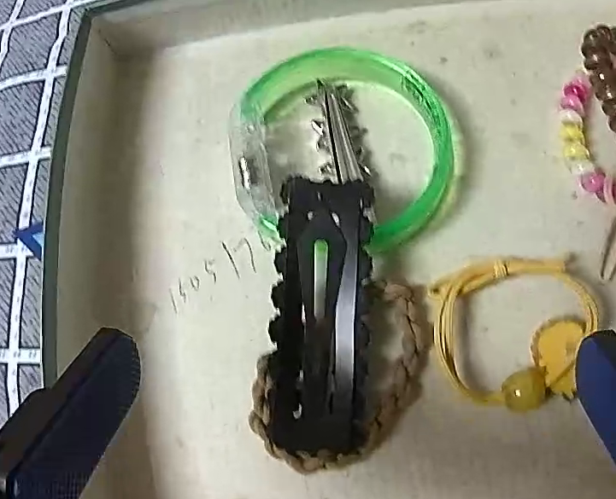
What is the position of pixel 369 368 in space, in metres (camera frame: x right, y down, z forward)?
(0.018, 0.036, 0.154)

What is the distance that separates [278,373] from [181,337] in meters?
0.039

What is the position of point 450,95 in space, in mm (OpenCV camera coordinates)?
(52, -56, 183)

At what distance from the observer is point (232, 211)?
180 millimetres

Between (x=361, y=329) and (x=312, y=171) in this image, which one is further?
(x=312, y=171)

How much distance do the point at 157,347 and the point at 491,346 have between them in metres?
0.108

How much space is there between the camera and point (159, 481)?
158mm

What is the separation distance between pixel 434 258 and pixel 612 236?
0.063 metres

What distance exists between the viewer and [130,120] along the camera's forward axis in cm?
19.8

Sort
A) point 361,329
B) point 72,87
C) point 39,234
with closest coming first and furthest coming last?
1. point 361,329
2. point 72,87
3. point 39,234

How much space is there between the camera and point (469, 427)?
15.0 cm

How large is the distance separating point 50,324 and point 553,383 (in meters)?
0.152

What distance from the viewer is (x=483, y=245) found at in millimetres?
165

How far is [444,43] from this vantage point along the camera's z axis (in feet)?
0.625

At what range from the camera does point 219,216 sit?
0.181 m

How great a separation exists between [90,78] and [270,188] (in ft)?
0.286

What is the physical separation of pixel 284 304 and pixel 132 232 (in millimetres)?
68

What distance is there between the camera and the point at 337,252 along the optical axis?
150mm

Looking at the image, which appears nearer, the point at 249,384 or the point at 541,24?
the point at 249,384

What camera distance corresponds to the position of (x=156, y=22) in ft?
0.635

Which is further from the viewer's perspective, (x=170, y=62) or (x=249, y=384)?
(x=170, y=62)

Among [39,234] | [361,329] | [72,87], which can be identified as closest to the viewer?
[361,329]

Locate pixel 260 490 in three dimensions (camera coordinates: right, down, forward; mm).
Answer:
(-16, 76, 153)
